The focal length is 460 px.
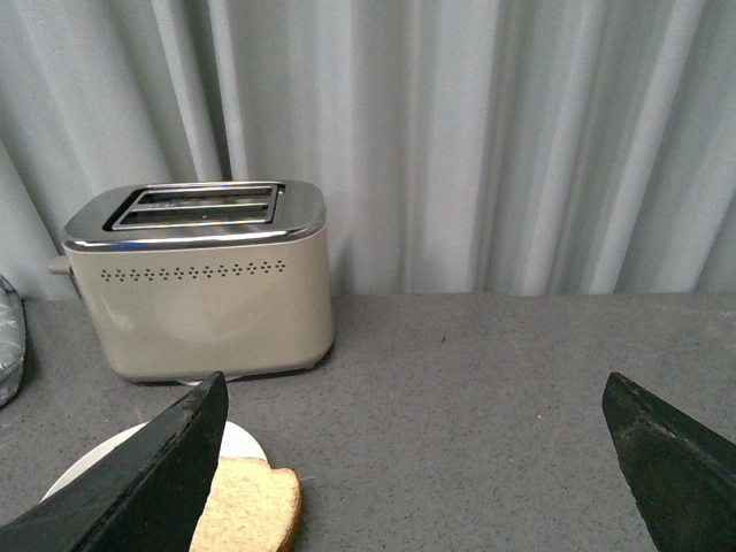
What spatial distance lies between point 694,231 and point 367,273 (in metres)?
0.472

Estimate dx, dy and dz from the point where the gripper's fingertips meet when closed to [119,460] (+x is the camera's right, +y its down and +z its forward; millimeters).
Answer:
(-47, 5, -30)

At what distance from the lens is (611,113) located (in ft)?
1.901

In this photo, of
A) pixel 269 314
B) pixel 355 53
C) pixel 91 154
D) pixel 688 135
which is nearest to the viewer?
pixel 269 314

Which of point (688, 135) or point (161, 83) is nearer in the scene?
point (161, 83)

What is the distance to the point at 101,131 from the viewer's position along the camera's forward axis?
0.535 meters

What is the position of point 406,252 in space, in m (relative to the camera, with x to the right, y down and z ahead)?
(0.058, -0.045, 0.701)

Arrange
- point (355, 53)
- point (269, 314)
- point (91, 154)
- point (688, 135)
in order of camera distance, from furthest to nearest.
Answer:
point (688, 135), point (91, 154), point (355, 53), point (269, 314)

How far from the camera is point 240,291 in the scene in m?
0.445

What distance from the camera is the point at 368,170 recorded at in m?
0.601

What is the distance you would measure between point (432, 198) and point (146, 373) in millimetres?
418

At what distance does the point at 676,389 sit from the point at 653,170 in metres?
0.295

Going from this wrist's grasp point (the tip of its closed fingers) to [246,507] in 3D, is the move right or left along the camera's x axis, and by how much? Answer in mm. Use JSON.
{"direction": "left", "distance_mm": 101}

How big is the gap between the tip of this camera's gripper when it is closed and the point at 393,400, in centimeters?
40.0

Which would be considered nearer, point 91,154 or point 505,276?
point 91,154

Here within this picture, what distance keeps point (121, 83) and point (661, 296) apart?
0.767m

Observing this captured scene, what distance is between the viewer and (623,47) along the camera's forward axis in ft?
1.760

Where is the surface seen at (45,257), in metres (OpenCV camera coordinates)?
(-0.448, -0.034, 0.629)

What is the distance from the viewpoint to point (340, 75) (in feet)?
1.758

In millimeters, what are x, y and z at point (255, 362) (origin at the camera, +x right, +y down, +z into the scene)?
(-122, 88, 494)

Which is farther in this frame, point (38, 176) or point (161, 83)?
point (38, 176)

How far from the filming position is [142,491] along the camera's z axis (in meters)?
0.068

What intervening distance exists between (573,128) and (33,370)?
2.315 ft

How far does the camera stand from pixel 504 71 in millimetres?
538

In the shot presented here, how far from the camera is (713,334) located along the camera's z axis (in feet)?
1.911

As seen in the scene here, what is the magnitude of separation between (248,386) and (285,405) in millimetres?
53

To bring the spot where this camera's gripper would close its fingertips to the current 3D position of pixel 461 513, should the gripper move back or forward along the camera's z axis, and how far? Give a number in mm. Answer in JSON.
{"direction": "forward", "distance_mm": 274}
